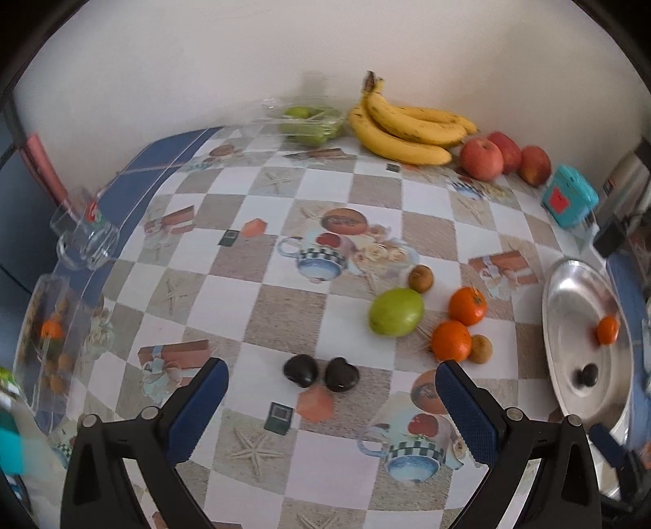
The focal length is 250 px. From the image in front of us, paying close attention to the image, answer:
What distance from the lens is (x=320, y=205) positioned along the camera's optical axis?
0.948 ft

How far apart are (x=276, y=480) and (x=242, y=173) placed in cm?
37.2

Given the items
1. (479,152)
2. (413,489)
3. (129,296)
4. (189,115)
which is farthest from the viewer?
(189,115)

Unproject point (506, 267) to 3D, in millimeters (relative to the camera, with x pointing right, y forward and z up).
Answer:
(208, 240, 22)

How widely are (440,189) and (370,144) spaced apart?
0.408ft

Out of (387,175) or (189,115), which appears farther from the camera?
(189,115)

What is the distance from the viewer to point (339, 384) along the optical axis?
176mm

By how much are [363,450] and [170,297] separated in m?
0.242

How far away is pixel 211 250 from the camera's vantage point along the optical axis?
264mm

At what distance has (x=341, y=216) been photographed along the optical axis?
280 mm

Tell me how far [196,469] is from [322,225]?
0.280m

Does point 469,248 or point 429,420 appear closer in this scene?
point 429,420

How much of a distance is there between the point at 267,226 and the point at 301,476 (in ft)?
0.839

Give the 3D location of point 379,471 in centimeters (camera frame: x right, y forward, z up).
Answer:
(3.9, 15.3, -14.4)

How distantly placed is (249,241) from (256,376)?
148mm

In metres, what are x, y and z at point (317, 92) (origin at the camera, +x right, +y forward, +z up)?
(-0.023, 0.374, 0.374)

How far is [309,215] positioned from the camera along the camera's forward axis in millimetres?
282

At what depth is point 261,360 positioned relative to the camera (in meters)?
0.203

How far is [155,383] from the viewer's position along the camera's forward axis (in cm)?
18.8

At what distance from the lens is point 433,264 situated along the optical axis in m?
0.245

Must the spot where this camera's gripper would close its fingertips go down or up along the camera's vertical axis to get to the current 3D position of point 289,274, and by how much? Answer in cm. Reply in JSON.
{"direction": "up", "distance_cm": 4.7}

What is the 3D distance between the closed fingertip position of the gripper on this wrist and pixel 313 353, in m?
0.079

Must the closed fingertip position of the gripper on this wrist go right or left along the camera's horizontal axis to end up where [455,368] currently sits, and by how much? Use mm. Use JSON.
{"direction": "right", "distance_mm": 52}

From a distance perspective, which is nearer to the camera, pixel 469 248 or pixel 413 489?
pixel 413 489

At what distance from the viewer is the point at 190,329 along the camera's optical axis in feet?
0.711

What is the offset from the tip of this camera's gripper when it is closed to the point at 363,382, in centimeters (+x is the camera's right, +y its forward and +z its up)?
(2.7, 6.1, -4.3)

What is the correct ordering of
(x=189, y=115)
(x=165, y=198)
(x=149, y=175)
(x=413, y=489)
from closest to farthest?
1. (x=413, y=489)
2. (x=165, y=198)
3. (x=149, y=175)
4. (x=189, y=115)
